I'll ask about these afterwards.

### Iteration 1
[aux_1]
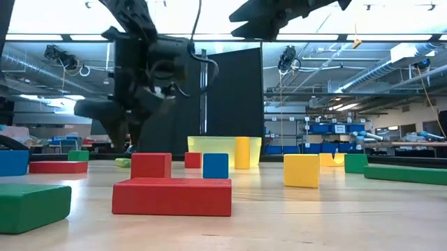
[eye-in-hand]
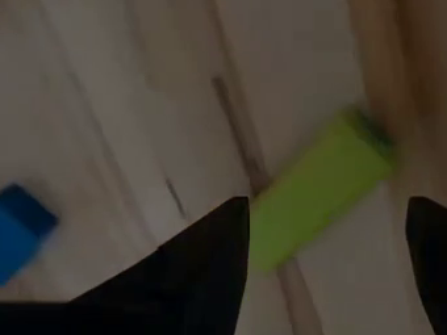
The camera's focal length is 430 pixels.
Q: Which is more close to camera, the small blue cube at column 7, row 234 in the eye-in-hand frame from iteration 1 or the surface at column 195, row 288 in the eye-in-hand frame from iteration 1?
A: the surface at column 195, row 288 in the eye-in-hand frame from iteration 1
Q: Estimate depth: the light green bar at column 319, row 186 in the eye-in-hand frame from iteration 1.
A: about 137 mm

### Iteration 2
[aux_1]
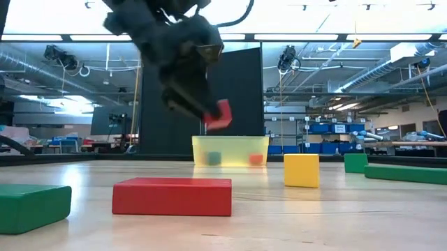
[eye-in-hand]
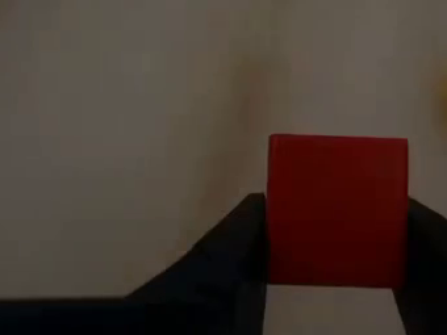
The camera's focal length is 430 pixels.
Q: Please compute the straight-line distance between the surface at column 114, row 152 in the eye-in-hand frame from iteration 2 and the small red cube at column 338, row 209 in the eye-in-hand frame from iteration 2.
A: about 115 mm
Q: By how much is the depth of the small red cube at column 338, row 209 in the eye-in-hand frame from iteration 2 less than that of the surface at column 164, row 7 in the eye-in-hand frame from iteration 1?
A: 59 mm
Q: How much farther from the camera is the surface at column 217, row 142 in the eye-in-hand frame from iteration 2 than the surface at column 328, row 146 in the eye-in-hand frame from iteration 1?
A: 51 mm
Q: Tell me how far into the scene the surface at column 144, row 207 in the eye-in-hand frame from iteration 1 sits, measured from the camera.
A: about 194 mm
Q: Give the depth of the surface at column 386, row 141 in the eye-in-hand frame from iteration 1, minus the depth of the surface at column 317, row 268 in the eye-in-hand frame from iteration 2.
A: 45 mm
